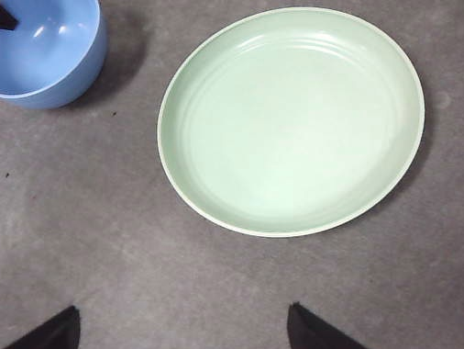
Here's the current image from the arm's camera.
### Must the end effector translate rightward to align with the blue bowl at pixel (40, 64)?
No.

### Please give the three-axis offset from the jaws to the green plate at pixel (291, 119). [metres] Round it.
Right: 0.09 metres, up: 0.02 metres, forward: 0.24 metres.

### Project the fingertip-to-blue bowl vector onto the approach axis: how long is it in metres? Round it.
0.36 metres.

